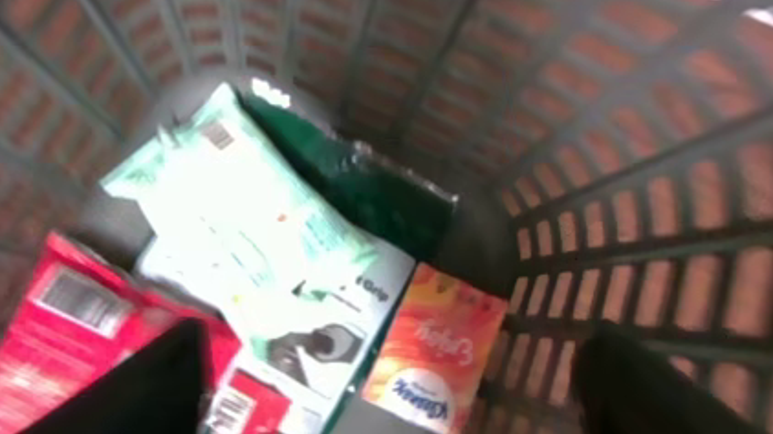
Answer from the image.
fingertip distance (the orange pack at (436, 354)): 22.9 centimeters
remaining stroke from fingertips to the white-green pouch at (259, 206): 19.1 centimeters
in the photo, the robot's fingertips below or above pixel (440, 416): Above
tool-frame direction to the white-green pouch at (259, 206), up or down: Down
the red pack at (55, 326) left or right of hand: Left
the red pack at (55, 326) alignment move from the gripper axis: 15.4 centimeters to the left, then 12.5 centimeters down
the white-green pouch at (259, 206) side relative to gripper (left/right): Left
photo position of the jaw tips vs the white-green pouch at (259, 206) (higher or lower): Lower
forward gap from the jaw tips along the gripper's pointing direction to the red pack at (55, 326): 13.6 centimeters
